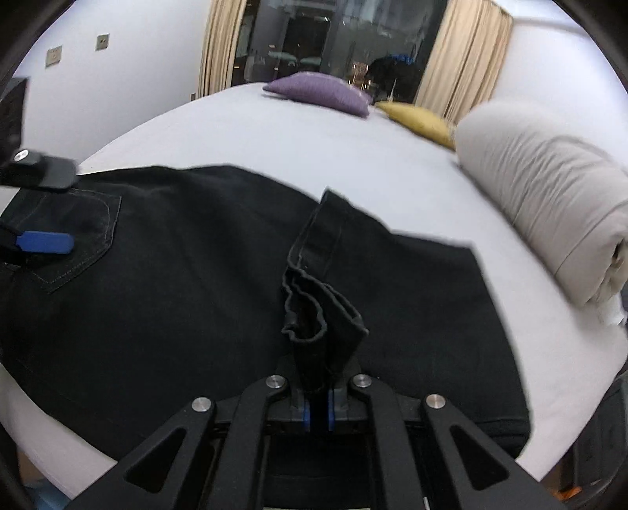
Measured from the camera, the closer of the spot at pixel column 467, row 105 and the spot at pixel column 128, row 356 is the spot at pixel column 128, row 356.
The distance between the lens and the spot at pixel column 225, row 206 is 7.1 inches.
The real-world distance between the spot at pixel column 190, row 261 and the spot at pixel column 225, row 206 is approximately 2.2 inches.
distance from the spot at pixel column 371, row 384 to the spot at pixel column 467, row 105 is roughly 142.8 inches
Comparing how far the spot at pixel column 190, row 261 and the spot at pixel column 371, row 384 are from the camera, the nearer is the spot at pixel column 371, row 384.
